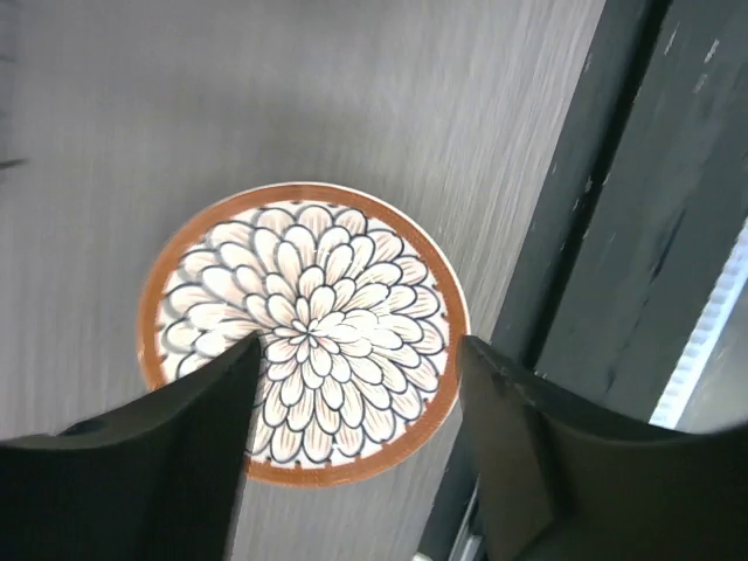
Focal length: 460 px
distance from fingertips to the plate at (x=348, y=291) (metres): 0.15
